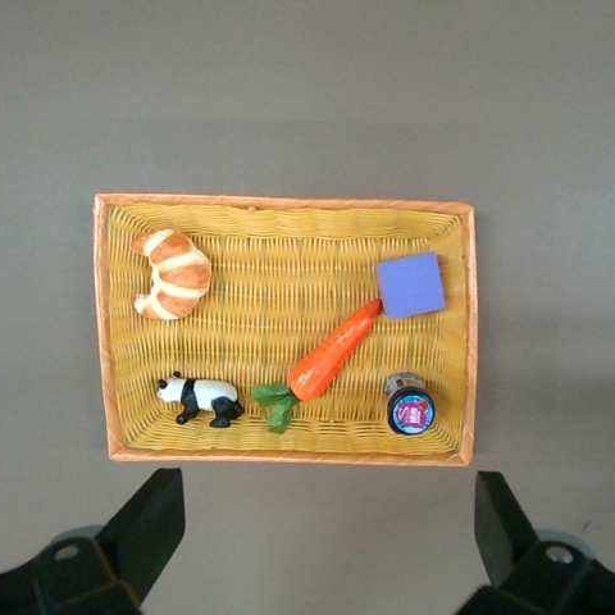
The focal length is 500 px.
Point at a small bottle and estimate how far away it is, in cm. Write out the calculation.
Location: (411, 410)
Edges: (387, 406), (431, 400)
Size in pixels = √((431 − 387)² + (406 − 400)²) = 44 px
Physical size ≈ 4.6 cm
Depth = focal length × physical size / size in pixels = 500 × 4.6 / 44 = 52.3 cm
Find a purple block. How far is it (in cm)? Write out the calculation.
Location: (411, 288)
Edges: (381, 291), (440, 279)
Size in pixels = √((440 − 381)² + (291 − 279)²) = 60 px
Physical size ≈ 6.3 cm
Depth = focal length × physical size / size in pixels = 500 × 6.3 / 60 = 52.5 cm
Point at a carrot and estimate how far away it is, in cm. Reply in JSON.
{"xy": [314, 372], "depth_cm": 54.5}
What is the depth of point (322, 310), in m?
0.583
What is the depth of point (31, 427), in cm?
58.9
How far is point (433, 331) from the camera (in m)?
0.578
